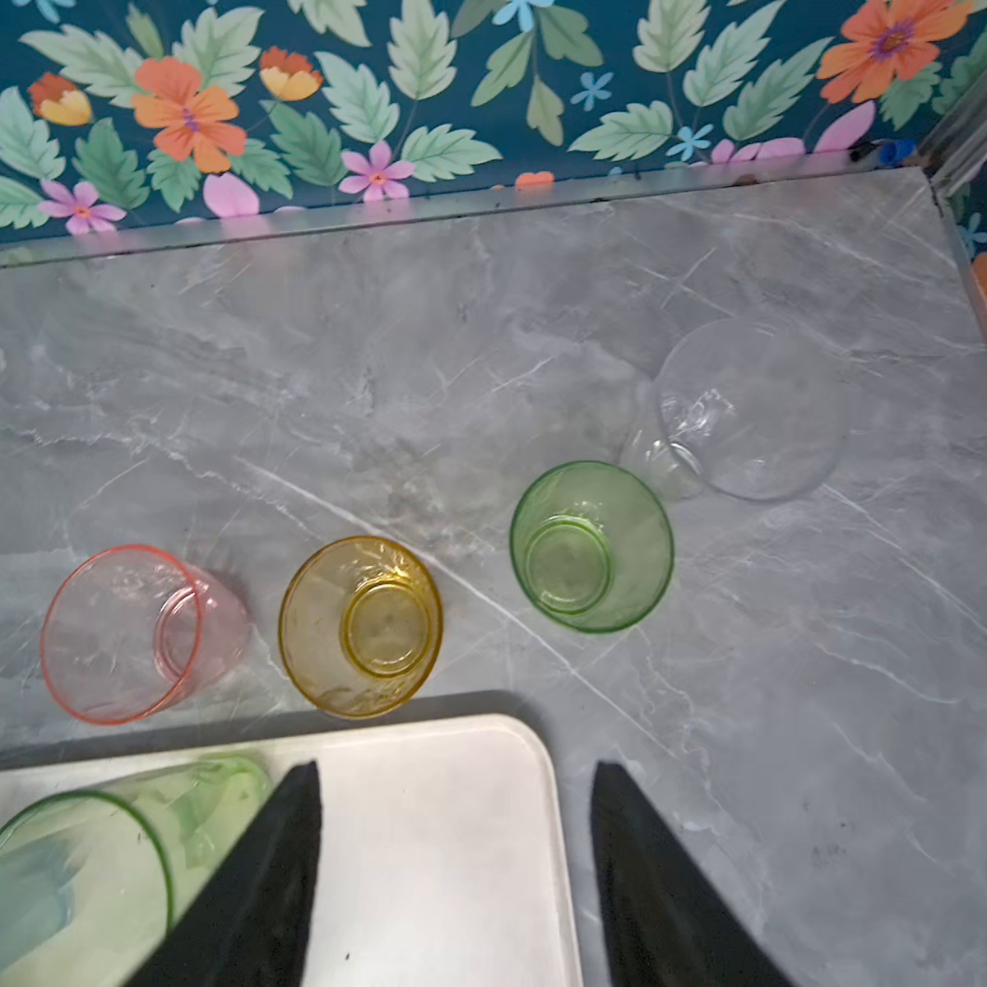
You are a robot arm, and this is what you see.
the short green tumbler near [592, 532] offset left or right of the gripper: right: 99 mm
the short green tumbler near [592, 532] axial distance ahead of gripper: 253 mm
